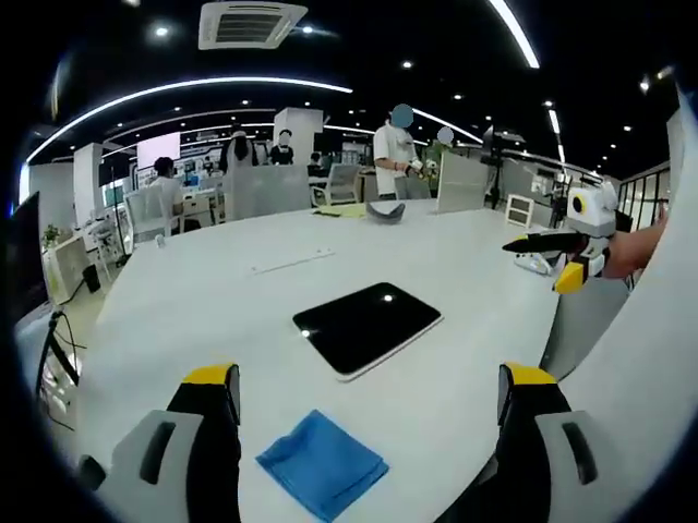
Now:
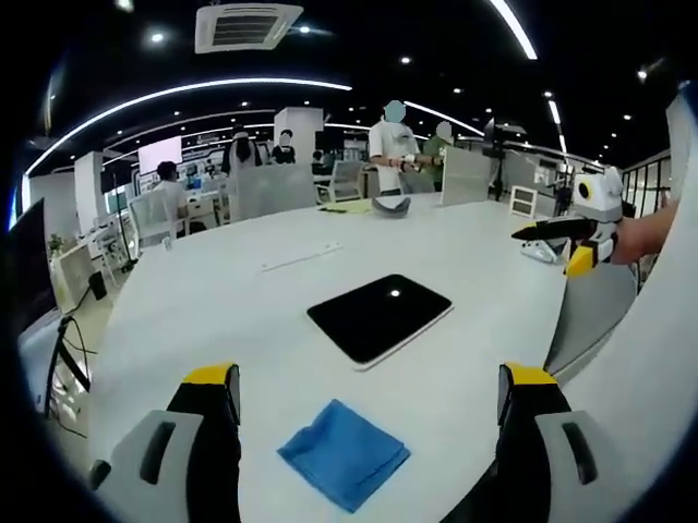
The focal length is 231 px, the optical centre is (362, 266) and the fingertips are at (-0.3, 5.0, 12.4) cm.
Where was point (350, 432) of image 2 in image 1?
[329, 443]
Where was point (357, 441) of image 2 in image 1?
[335, 453]
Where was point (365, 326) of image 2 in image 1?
[352, 335]
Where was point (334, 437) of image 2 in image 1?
[312, 448]
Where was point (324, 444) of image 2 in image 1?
[302, 454]
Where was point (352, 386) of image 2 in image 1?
[334, 397]
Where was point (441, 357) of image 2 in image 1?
[427, 370]
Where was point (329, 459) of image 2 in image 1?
[307, 470]
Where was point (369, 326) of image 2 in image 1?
[355, 335]
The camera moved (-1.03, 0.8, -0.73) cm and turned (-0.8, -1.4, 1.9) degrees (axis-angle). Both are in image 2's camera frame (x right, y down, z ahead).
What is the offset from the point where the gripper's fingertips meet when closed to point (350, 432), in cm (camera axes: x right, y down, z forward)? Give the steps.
Match in image 1: (329, 443)
Lens distortion: too large to triangulate
Depth by eye ≈ 19.0 cm
Right of the camera ≈ -1.2 cm
Down from the camera ≈ 16.8 cm
Offset = (right, down, depth) − fingertips = (-1.2, 16.8, 19.0) − (-0.3, 5.0, 12.4) = (-0.9, 11.8, 6.6) cm
Between the fingers? no
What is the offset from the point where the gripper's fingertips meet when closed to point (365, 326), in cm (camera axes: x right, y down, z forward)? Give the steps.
Match in image 1: (352, 335)
Lens distortion: small
Without the rotation = (352, 335) rotated by (0.8, 1.4, -1.9) degrees = (360, 332)
Parallax in y = 332 − 326 = 6 px, too small to triangulate
Depth by eye ≈ 35.7 cm
Right of the camera ≈ 0.6 cm
Down from the camera ≈ 9.4 cm
Offset = (right, down, depth) − fingertips = (0.6, 9.4, 35.7) − (-0.3, 5.0, 12.4) = (0.9, 4.4, 23.3) cm
Between the fingers? no
